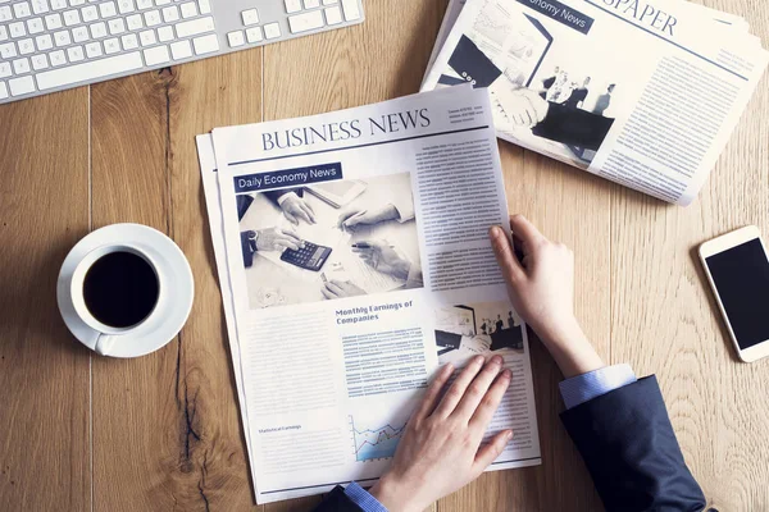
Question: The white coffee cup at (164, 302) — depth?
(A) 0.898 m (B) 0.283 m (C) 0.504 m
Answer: (A) 0.898 m

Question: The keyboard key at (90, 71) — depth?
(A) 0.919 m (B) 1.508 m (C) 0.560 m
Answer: (A) 0.919 m

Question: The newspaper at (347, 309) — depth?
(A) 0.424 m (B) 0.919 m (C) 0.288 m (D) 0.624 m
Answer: (B) 0.919 m

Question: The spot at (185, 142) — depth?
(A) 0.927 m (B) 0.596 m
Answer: (A) 0.927 m

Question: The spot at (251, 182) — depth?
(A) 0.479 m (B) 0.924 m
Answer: (B) 0.924 m

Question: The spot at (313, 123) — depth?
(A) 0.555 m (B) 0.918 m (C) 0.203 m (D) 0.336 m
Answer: (B) 0.918 m

